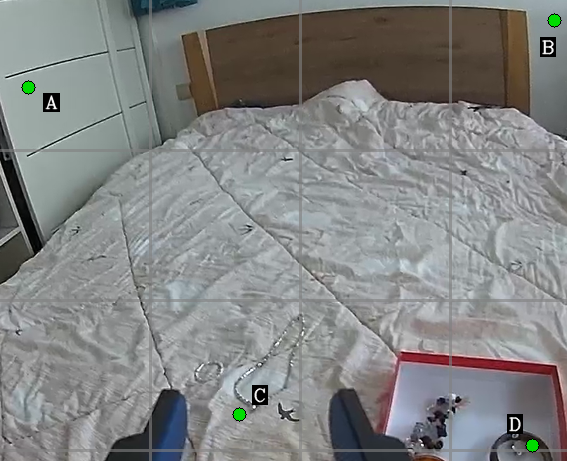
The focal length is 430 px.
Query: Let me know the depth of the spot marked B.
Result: Around 148.1 centimetres.
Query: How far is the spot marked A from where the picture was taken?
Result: Around 128.7 centimetres.
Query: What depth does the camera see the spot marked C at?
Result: Around 47.9 centimetres.
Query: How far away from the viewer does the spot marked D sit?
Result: Around 37.7 centimetres.
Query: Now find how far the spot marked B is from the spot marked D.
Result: Around 187.8 centimetres.
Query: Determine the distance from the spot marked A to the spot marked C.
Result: Around 139.0 centimetres.
